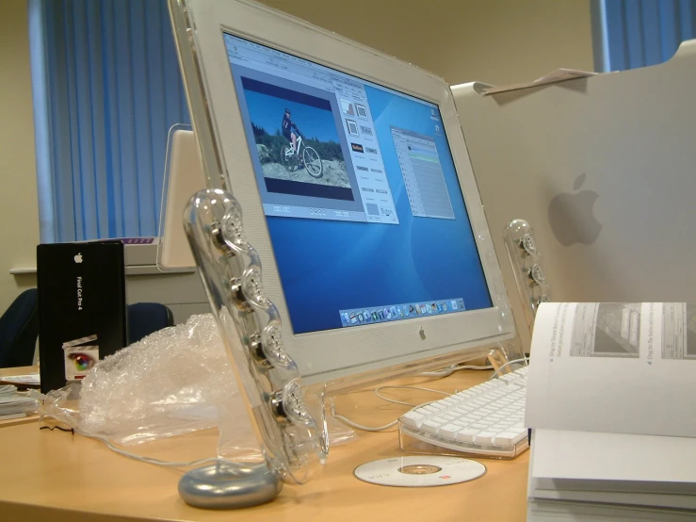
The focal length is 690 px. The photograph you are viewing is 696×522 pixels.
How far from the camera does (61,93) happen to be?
3.73 metres

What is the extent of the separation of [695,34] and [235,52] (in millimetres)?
2849

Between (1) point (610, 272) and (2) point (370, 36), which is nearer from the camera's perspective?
(1) point (610, 272)

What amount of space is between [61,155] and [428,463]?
3559 mm

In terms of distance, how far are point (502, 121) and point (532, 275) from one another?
0.36 meters

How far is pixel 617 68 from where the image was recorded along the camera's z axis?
3125 mm

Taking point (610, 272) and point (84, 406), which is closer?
point (84, 406)

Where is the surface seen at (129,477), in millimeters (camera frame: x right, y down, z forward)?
(-206, 204, 650)

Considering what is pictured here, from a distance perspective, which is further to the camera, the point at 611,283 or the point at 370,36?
the point at 370,36

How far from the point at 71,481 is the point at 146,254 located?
257 centimetres

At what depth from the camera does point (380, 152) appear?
2.87 ft

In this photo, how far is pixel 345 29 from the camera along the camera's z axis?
3.63 metres

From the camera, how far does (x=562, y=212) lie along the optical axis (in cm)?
130

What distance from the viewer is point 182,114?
367 cm

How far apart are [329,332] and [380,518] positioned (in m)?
0.24

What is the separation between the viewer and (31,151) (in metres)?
3.77

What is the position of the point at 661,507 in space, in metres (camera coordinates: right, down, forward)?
(0.19, 0.15, 0.41)

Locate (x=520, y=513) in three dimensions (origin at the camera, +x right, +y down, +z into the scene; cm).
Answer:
(12, 18, 49)

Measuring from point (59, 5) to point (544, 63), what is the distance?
2592mm

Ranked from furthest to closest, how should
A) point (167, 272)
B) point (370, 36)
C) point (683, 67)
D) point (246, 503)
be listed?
point (370, 36) > point (167, 272) > point (683, 67) > point (246, 503)

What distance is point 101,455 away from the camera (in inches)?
29.9

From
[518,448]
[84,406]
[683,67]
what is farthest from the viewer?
[683,67]

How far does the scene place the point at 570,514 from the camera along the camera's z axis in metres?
0.43
